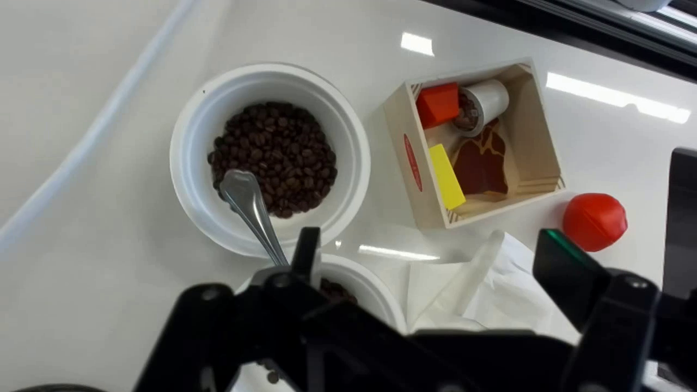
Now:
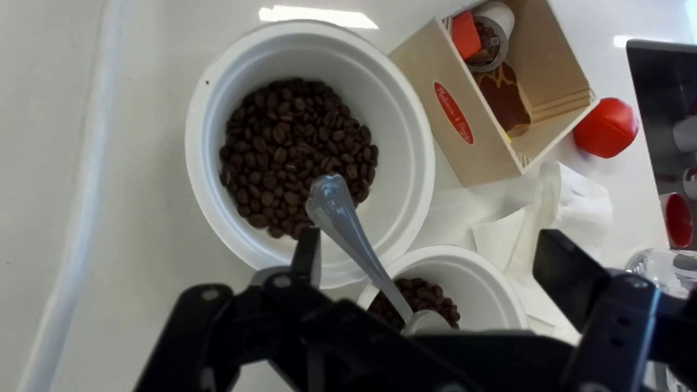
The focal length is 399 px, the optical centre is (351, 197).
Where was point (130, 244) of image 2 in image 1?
[139, 182]
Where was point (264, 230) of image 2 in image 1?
[228, 203]
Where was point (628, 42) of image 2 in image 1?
[678, 149]
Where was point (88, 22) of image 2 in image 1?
[166, 36]
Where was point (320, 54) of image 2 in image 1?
[300, 89]
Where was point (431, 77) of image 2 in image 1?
[402, 129]
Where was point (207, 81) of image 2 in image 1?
[203, 91]
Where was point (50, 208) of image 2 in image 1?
[102, 145]
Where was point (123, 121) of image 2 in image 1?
[164, 103]
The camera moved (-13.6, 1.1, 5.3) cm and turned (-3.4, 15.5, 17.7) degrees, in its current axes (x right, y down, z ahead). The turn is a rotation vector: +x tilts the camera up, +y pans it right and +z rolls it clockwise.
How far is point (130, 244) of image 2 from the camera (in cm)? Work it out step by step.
Match in image 1: (139, 182)
Lens distortion: small
Without the rotation = (139, 182) rotated by (3.4, -15.5, -17.7) degrees = (-22, 251)
Disparity in x = -22 - 130 = -152 px
Pixels from centre = -22 - 351 = -373 px
Depth = (focal length * move right - pixels from centre * move ahead) / disparity = (399 * (-13.6) - (-373) * 5.3) / (-152) = (-5426.4 - (-1976.9)) / (-152) = -3449.5 / (-152) = 22.7 cm
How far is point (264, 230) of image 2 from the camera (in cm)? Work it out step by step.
Match in image 1: (228, 203)
Lens distortion: small
Without the rotation = (228, 203) rotated by (3.4, -15.5, -17.7) degrees = (103, 239)
Disparity in x = 103 - 264 = -161 px
Pixels from centre = 103 - 351 = -248 px
Depth = (focal length * move right - pixels from centre * move ahead) / disparity = (399 * (-13.6) - (-248) * 5.3) / (-161) = (-5426.4 - (-1314.4)) / (-161) = -4112 / (-161) = 25.5 cm
